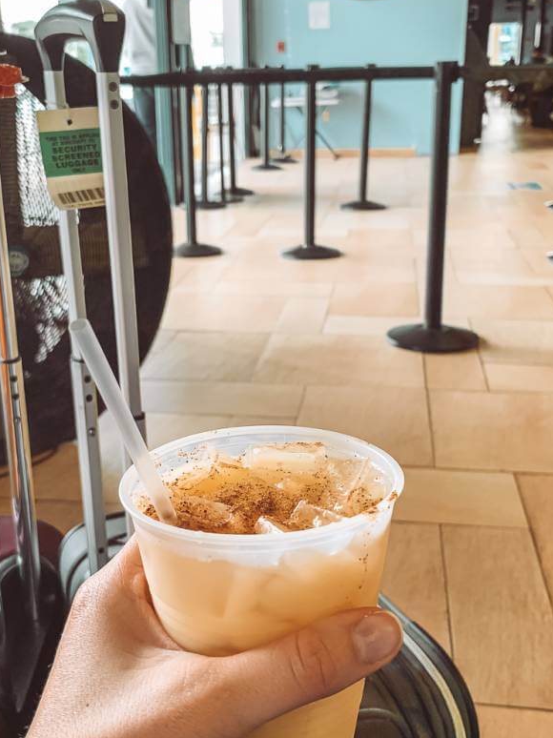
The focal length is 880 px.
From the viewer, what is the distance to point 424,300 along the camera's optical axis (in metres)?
3.61

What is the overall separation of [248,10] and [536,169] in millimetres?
3449

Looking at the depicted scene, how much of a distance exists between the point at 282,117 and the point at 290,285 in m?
4.05

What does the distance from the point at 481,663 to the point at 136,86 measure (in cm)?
258

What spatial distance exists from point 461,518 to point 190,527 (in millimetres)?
1514

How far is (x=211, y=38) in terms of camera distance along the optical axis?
9379 millimetres

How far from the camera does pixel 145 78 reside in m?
3.39

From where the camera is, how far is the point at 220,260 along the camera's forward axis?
467 cm

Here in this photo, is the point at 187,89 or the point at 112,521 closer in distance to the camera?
the point at 112,521

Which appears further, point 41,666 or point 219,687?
point 41,666

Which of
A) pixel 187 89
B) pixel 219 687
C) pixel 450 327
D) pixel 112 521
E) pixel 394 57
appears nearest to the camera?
pixel 219 687

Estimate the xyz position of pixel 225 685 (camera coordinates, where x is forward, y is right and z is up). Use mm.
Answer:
(516, -30, -188)

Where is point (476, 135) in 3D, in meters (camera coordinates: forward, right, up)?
(11.10, 2.45, 2.86)

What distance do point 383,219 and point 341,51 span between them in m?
4.47

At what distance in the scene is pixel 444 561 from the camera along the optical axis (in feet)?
5.91

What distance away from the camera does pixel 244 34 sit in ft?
30.4

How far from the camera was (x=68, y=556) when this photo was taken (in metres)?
1.28

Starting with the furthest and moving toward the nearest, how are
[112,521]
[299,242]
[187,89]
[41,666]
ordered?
[299,242] → [187,89] → [112,521] → [41,666]

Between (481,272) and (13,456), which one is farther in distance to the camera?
(481,272)

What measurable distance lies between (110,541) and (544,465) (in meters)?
1.29

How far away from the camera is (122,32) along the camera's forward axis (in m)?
1.09

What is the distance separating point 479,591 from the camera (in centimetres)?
169

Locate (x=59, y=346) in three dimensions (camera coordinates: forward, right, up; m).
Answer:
(2.09, -0.52, 0.05)
